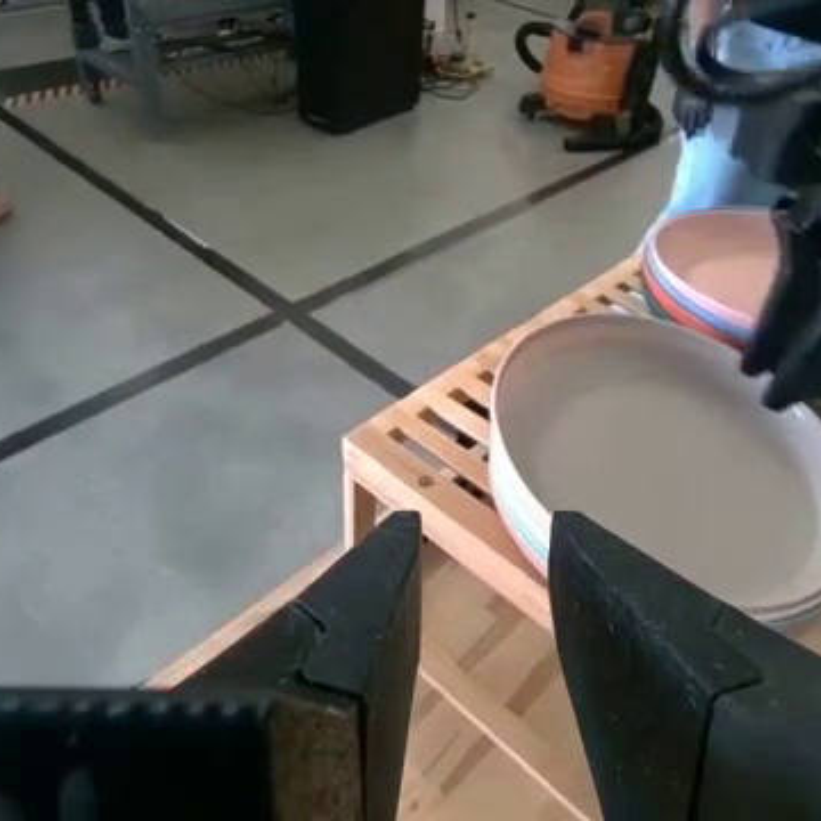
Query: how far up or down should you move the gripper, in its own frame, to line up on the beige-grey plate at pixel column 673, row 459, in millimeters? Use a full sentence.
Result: The up/down move of the end effector in its own frame that lines it up with the beige-grey plate at pixel column 673, row 459 is 105 mm down.
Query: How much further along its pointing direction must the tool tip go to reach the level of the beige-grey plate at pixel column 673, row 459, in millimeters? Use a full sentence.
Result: Only counting the approach direction, the beige-grey plate at pixel column 673, row 459 is forward of the fingertip plane by 277 mm.
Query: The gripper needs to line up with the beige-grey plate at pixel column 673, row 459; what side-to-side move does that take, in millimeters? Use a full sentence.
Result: The off-center distance of the beige-grey plate at pixel column 673, row 459 from the gripper centerline is 125 mm to the right.
